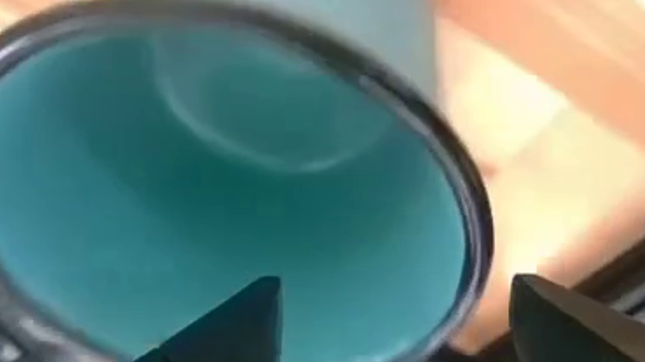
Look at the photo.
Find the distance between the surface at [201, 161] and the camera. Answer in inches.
7.0in
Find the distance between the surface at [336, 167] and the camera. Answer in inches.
7.2in
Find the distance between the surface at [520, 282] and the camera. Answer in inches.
4.1in
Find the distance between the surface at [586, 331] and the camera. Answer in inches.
3.1in
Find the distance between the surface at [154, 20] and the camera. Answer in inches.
3.2in
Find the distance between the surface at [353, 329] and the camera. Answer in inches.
5.4in
